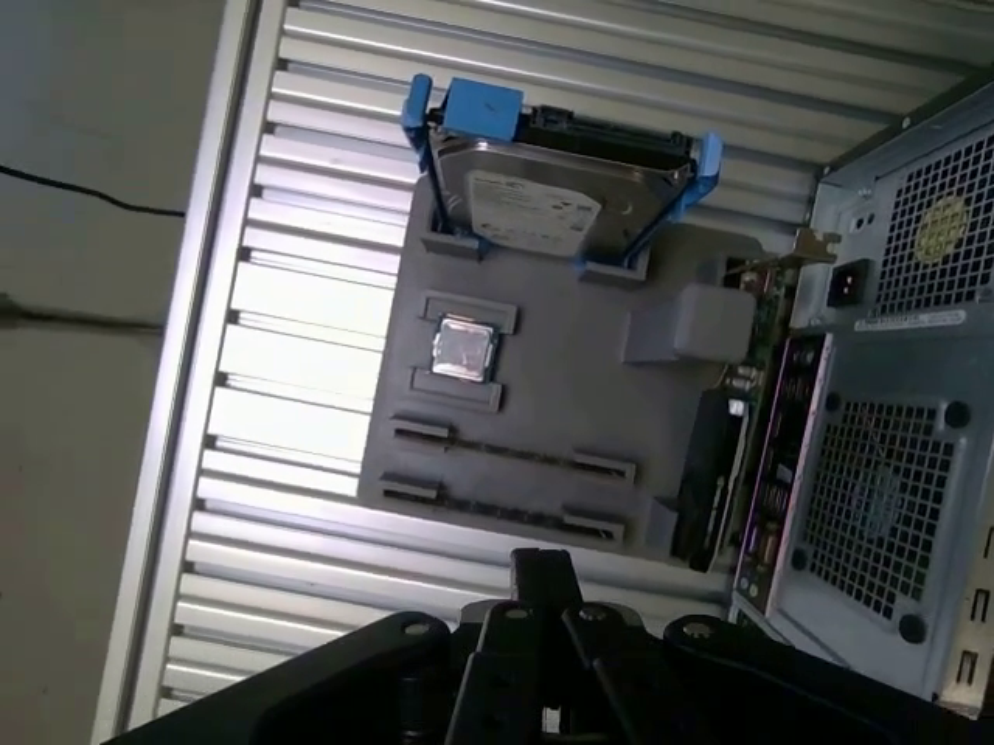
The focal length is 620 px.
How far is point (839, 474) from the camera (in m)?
0.294
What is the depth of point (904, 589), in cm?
23.8
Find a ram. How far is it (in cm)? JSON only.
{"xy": [511, 452], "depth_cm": 37.0}
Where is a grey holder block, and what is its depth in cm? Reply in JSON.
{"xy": [559, 387], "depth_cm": 37.1}
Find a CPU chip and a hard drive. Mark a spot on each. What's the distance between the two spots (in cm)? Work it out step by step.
CPU chip: at (463, 348), depth ≈ 35.9 cm
Hard drive: at (535, 204), depth ≈ 27.5 cm
Difference across the image ≈ 7.1 cm
Depth difference = 35.9 - 27.5 = 8.4 cm
Straight-line distance = √(difference across the image² + depth difference²) = √(7.1² + 8.4²) = 11.0 cm
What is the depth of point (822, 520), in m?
0.300
